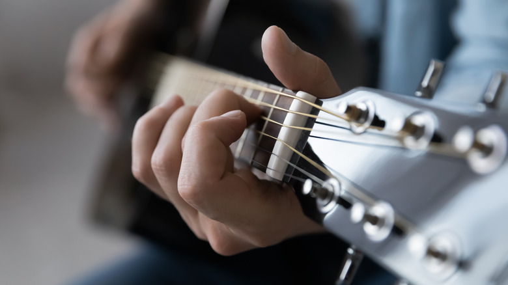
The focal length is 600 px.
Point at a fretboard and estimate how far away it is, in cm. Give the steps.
Pixel: (241, 86)
Opposite edges: (155, 62), (279, 131)
Apparent size = √((279 − 155)² + (131 − 62)²) = 142 px
Physical size ≈ 8.1 cm
Depth = focal length × physical size ÷ apparent size = 600 × 8.1 ÷ 142 = 34.2 cm
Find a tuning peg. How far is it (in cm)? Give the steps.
Pixel: (436, 253)
Opposite edges: (408, 238), (459, 265)
Apparent size = √((459 − 408)² + (265 − 238)²) = 58 px
Physical size ≈ 2.2 cm
Depth = focal length × physical size ÷ apparent size = 600 × 2.2 ÷ 58 = 22.8 cm
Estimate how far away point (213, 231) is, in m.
0.323
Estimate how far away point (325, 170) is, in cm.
27.6
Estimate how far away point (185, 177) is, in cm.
28.4
